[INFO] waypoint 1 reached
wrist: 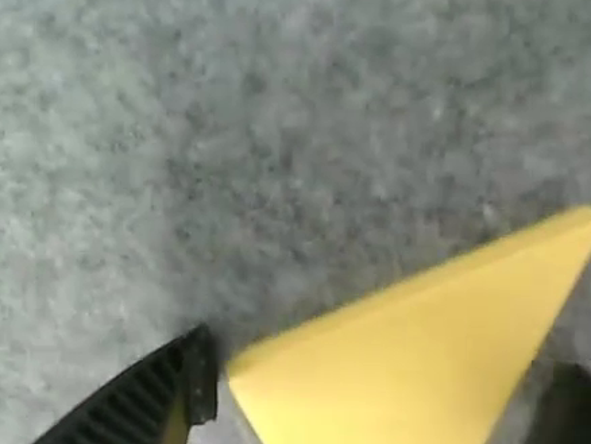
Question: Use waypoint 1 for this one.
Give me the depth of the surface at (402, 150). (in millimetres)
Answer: In camera coordinates, the surface at (402, 150) has a depth of 105 millimetres.

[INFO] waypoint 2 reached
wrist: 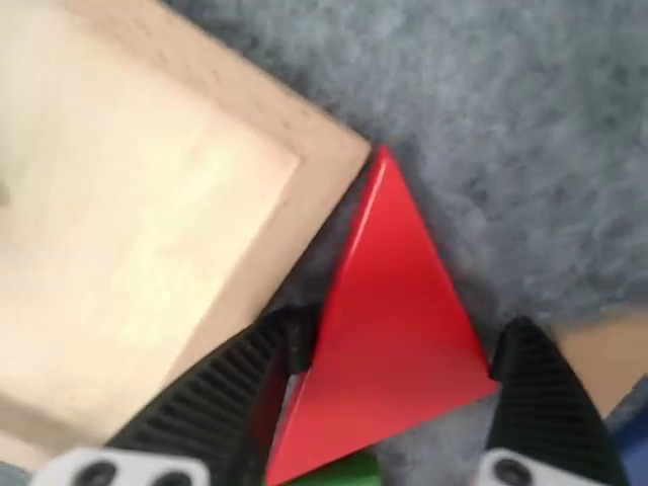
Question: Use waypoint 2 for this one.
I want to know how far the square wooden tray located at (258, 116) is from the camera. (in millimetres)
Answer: The z-distance from the camera to the square wooden tray located at (258, 116) is 93 millimetres.

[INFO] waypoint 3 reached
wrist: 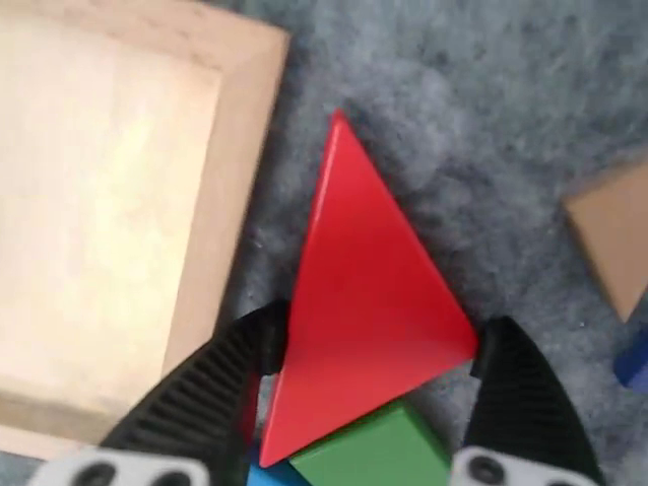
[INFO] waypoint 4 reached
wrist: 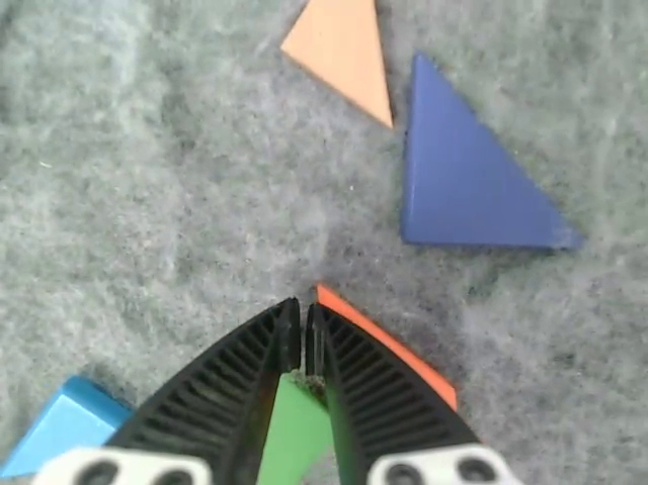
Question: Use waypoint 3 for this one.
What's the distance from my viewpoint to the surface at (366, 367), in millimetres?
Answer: The scene depth at the surface at (366, 367) is 112 millimetres.

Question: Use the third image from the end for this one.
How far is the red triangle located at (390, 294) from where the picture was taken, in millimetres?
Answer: The camera is separated from the red triangle located at (390, 294) by 105 millimetres.

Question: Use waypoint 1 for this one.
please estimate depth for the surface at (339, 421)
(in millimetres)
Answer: Measured from the camera, the surface at (339, 421) is 115 millimetres away.

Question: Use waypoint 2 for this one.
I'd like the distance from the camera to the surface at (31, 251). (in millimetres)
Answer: The range from the camera to the surface at (31, 251) is 110 millimetres.

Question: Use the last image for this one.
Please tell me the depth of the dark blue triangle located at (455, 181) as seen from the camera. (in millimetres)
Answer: Along the camera's viewing axis, the dark blue triangle located at (455, 181) is 118 millimetres out.

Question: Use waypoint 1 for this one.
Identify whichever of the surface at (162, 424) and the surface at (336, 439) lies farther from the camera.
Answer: As for the surface at (162, 424) and the surface at (336, 439), the farther away is the surface at (336, 439).

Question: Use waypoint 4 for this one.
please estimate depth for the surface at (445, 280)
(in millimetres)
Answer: The range from the camera to the surface at (445, 280) is 130 millimetres.

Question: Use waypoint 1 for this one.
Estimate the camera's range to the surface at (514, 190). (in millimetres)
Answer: The camera sees the surface at (514, 190) at a depth of 107 millimetres.

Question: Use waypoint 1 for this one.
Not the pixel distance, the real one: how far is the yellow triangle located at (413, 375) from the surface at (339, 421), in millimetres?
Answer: The vector from the yellow triangle located at (413, 375) to the surface at (339, 421) has a length of 17 millimetres.

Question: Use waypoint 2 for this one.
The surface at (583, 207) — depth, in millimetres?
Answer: Seen from the camera, the surface at (583, 207) lies at a depth of 105 millimetres.

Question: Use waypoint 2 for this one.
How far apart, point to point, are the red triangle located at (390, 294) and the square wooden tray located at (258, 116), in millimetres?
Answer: The distance from the red triangle located at (390, 294) to the square wooden tray located at (258, 116) is 48 millimetres.

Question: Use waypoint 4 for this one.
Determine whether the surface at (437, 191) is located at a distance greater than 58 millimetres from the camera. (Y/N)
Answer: Y

